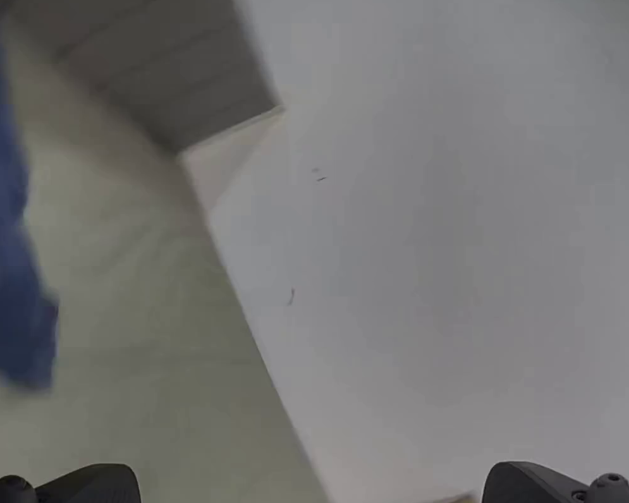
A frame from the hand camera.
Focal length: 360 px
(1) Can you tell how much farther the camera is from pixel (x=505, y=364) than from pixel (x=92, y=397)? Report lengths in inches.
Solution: 27.7 inches.
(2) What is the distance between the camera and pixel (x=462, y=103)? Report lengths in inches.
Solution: 44.9 inches.
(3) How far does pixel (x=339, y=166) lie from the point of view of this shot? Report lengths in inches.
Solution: 45.3 inches.
